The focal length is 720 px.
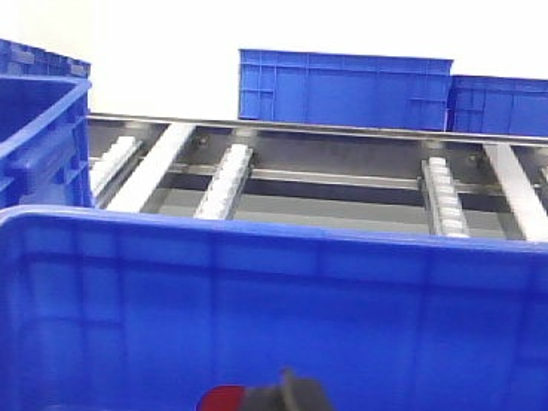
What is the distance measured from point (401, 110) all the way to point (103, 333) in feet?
2.919

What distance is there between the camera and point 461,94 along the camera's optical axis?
144.5cm

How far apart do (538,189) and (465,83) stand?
528 mm

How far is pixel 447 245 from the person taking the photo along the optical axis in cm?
43.7

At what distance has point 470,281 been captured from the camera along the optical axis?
0.442m

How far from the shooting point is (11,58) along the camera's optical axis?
1434 mm

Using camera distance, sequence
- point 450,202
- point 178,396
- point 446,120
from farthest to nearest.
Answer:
point 446,120 → point 450,202 → point 178,396

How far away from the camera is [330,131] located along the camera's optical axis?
1032mm

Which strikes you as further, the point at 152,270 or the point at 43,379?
the point at 43,379

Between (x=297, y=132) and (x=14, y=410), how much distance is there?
636 millimetres

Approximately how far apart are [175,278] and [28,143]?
219 millimetres

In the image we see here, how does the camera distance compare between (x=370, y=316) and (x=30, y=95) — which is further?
(x=30, y=95)

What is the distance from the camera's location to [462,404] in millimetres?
477

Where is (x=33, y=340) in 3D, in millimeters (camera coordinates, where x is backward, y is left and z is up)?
(-493, 163, -92)

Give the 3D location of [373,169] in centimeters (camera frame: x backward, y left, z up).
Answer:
(-103.6, -14.2, 5.0)

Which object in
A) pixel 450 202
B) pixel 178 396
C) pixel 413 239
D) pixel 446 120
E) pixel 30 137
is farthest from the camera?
pixel 446 120

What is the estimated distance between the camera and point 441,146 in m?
1.004

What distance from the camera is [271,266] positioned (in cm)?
45.5

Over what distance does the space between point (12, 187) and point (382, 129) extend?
23.05 inches

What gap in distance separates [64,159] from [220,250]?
0.957 feet

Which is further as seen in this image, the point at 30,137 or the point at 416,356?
the point at 30,137

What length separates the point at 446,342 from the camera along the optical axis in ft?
1.510

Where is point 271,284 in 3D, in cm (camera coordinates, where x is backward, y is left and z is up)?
(-46.0, 0.2, -5.0)
